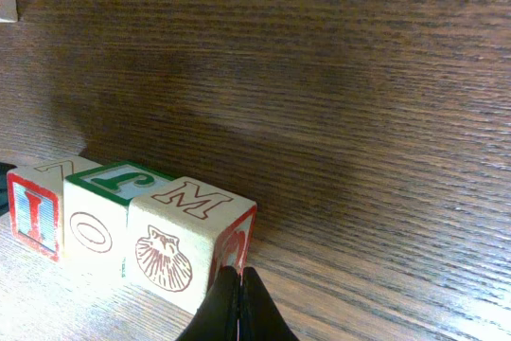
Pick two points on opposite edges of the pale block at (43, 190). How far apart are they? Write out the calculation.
Real size ≈ 3.5 cm
Opposite edges: (22, 241), (57, 160)
Apparent size = √((57 - 22)² + (241 - 160)²) = 88 px
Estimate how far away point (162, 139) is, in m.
0.12
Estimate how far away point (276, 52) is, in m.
0.09
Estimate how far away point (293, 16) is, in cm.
9.0
